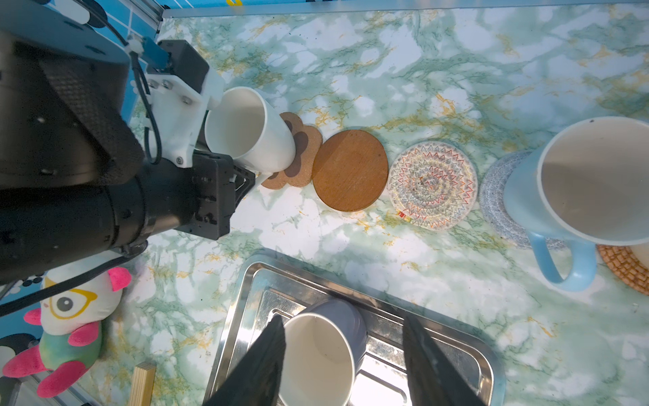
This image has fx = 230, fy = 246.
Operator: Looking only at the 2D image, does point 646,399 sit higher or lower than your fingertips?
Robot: lower
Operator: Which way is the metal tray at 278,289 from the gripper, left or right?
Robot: left
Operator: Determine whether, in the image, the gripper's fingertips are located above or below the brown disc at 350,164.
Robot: below
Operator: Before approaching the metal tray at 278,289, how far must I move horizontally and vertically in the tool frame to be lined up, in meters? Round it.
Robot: left 0.09 m, down 0.17 m
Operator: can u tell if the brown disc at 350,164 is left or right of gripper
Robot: right
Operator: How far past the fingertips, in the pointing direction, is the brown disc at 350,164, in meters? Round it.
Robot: 0.24 m
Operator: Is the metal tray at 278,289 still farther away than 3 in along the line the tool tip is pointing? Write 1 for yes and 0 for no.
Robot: 1
